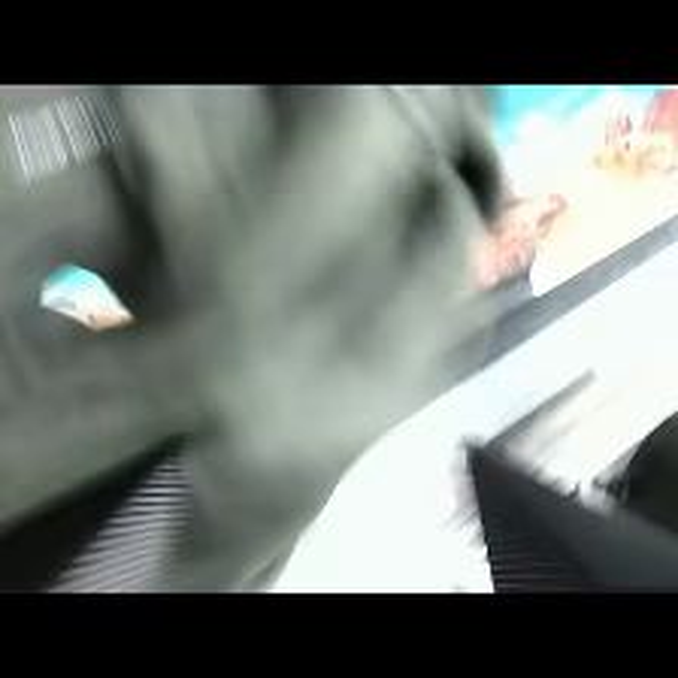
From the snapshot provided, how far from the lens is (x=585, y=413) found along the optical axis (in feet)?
1.331

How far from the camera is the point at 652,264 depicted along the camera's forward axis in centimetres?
38.8

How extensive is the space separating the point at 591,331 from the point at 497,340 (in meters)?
0.070

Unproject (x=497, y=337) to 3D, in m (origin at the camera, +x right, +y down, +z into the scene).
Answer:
(0.085, -0.006, 0.342)

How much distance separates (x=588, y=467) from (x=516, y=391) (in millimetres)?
95

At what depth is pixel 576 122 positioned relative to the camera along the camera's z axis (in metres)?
0.316

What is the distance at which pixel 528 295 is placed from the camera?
341mm

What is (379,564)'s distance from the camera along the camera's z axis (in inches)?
14.19

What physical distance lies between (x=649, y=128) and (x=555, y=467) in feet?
0.602

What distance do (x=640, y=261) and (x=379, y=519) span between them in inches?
7.52

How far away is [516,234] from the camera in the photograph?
321 mm

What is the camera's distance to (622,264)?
37.3 centimetres

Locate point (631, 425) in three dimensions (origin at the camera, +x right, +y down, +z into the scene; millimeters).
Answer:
(189, 45, 436)

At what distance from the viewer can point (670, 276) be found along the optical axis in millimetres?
402

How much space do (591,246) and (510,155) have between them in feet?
0.265

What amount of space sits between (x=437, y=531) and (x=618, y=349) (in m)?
0.143

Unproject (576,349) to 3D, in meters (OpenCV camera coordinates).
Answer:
(0.136, -0.001, 0.379)

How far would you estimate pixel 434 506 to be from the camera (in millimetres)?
366

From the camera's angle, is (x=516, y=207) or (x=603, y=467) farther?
(x=603, y=467)
